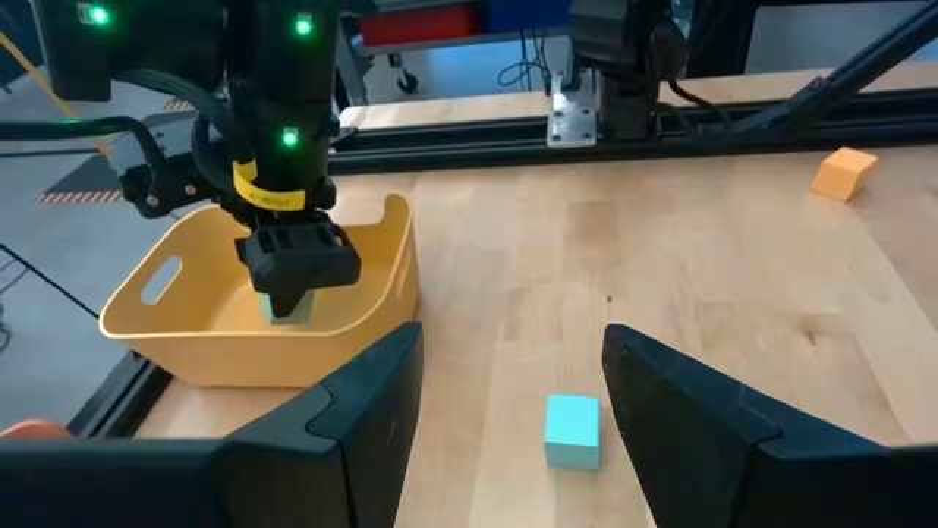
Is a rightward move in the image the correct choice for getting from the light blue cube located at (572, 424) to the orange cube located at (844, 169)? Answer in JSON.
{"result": "yes"}

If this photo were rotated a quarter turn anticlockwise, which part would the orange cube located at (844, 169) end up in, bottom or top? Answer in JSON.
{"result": "top"}

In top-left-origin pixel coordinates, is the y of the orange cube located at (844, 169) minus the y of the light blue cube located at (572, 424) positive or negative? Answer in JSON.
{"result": "negative"}

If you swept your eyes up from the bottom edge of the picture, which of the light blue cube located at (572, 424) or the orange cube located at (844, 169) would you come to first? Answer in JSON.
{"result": "the light blue cube"}

